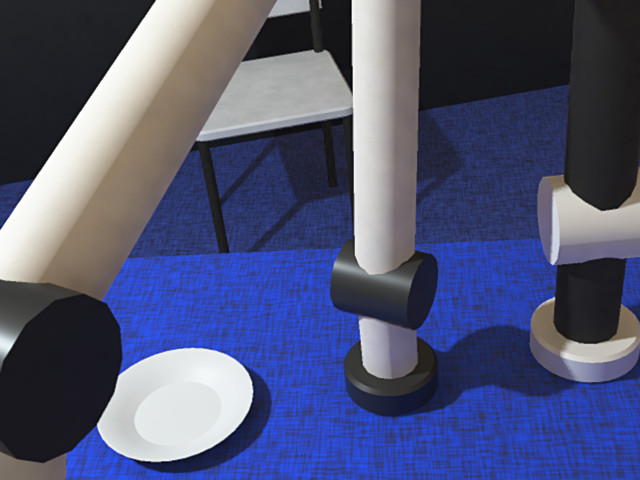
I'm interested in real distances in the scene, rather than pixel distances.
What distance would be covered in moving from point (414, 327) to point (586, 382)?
209mm

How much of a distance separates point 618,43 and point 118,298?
67.9 centimetres

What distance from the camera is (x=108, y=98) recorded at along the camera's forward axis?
43.3 centimetres

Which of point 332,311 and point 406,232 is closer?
point 406,232

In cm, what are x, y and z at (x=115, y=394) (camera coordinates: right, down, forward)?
(-22.0, 16.7, 93.1)

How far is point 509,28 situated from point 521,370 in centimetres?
236.2

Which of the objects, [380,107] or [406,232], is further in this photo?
[406,232]

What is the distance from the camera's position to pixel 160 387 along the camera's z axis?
952 millimetres

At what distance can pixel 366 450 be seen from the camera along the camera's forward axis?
0.85 meters

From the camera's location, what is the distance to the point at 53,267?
38.8 centimetres

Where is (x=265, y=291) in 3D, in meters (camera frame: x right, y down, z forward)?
(-0.068, 0.065, 1.085)

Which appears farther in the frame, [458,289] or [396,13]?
[458,289]

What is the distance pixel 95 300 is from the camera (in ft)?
1.26

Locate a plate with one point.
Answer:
(176, 404)

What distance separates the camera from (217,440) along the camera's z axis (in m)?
0.86

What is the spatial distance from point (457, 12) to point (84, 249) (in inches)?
109.34

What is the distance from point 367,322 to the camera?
2.799 feet

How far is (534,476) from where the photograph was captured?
80.8 cm
